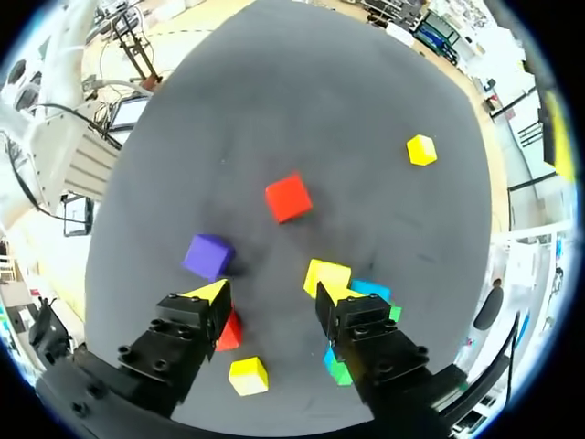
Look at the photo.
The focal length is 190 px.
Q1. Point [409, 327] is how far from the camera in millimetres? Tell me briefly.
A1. Looking through the camera, point [409, 327] is about 179 mm away.

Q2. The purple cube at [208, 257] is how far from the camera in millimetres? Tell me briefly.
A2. Looking through the camera, the purple cube at [208, 257] is about 144 mm away.

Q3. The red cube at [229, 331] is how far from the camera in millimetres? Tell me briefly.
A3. Looking through the camera, the red cube at [229, 331] is about 136 mm away.

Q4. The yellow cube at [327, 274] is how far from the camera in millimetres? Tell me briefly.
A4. Looking through the camera, the yellow cube at [327, 274] is about 150 mm away.

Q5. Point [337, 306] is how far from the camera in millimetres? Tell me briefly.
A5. Looking through the camera, point [337, 306] is about 75 mm away.

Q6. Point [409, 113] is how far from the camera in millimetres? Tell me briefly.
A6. Looking through the camera, point [409, 113] is about 221 mm away.

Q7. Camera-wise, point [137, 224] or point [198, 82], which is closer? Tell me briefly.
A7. Between point [198, 82] and point [137, 224], the nearer to the camera turns out to be point [137, 224].

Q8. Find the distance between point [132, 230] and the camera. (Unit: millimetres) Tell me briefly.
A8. Point [132, 230] has a depth from the camera of 167 mm.

